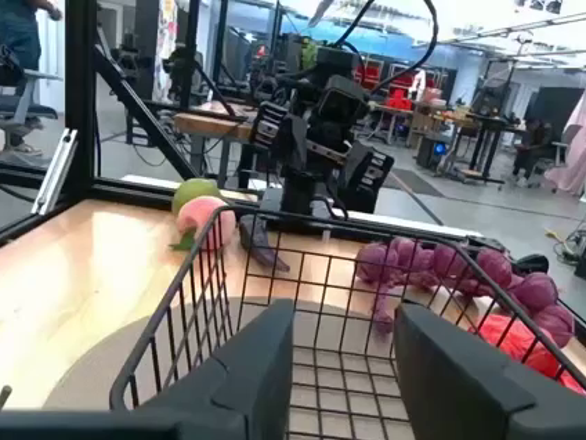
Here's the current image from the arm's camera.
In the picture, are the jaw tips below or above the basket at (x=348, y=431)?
In the picture, the jaw tips are above the basket at (x=348, y=431).

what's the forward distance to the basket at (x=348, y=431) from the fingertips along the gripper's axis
Estimated 18.0 centimeters.

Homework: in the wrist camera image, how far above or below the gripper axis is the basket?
Jog 20.2 centimeters down.

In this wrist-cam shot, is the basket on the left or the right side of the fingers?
Right, as far as I can tell.

